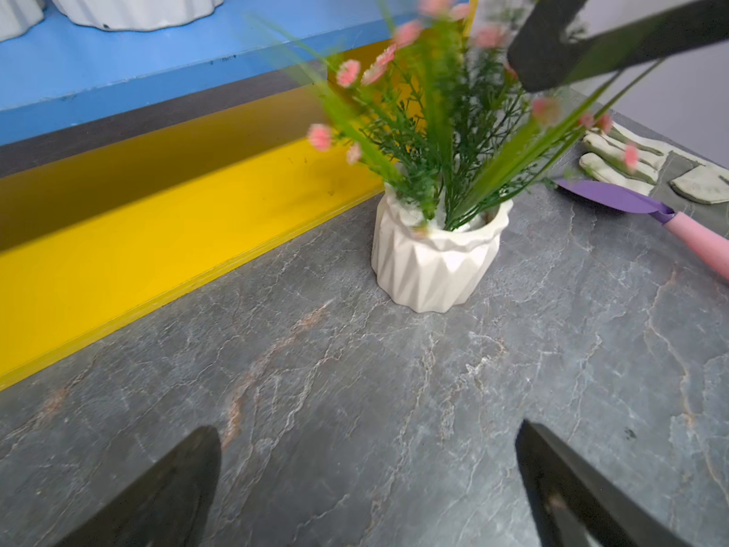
Of the surface at (x=566, y=368) and the surface at (x=222, y=31), which lies nearer to the camera?
Answer:
The surface at (x=222, y=31).
Of the surface at (x=78, y=234) and the surface at (x=344, y=519), which lies nearer to the camera?
Answer:
The surface at (x=344, y=519).
Of the surface at (x=438, y=359) and the surface at (x=436, y=243), which lies nearer to the camera?
Answer:
The surface at (x=436, y=243).
How far off is the surface at (x=352, y=370) from whoever took this picture, in cm? A rough figure will do.
Answer:
21 centimetres.
Please compute the straight-line distance between the surface at (x=566, y=368) and the surface at (x=438, y=359). Measure in cm. A rough figure will do.
Answer:
9 centimetres.
Kindly provide the distance between the surface at (x=344, y=519) and the surface at (x=78, y=234). Measure in cm. A rough figure will do.
Answer:
28 centimetres.
